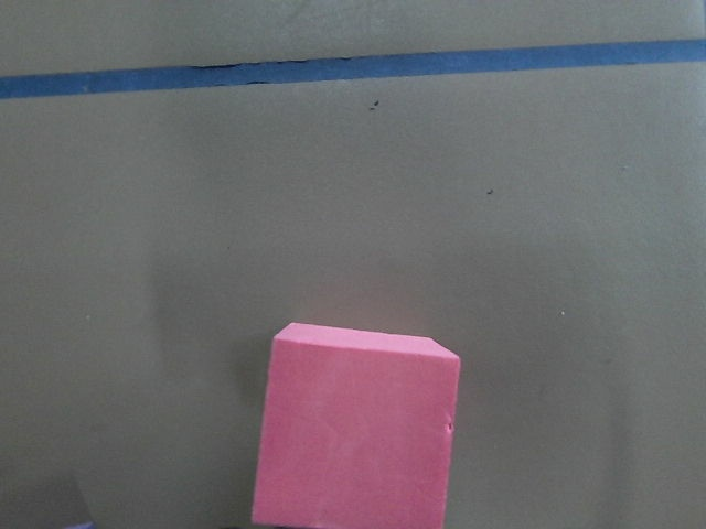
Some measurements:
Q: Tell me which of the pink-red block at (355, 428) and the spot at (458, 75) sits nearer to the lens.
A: the pink-red block at (355, 428)
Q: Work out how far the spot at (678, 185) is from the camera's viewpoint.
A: 23.0 cm
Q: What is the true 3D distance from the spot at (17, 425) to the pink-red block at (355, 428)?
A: 16.0 cm
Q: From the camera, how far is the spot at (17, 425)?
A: 22.2 cm
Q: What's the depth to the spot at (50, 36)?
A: 22.8 cm
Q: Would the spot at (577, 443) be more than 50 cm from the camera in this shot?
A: no
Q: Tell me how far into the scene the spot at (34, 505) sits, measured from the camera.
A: 22.1 cm
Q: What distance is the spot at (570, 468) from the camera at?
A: 22.5 cm
